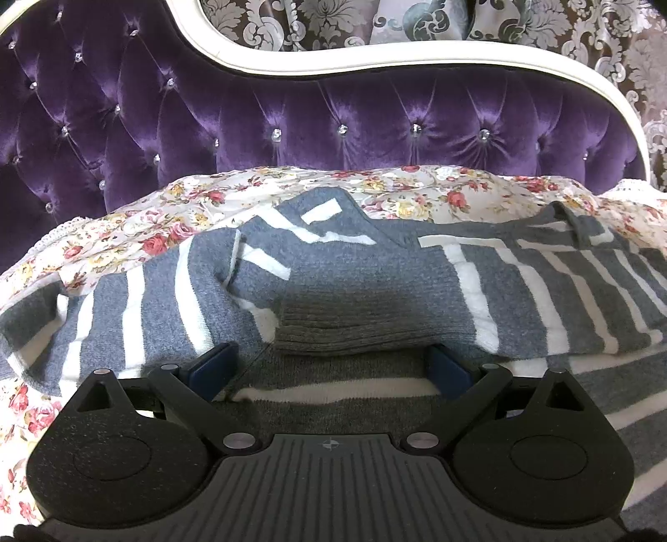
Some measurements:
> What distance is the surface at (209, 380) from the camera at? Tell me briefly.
The depth is 4.1 inches.
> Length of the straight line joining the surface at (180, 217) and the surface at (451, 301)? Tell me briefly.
That's roughly 9.1 inches.
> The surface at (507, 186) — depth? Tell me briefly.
Roughly 12.2 inches from the viewpoint.
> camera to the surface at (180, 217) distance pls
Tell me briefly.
It's 10.0 inches away.
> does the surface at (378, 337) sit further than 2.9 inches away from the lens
Yes.
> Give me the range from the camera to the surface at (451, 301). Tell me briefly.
5.8 inches.
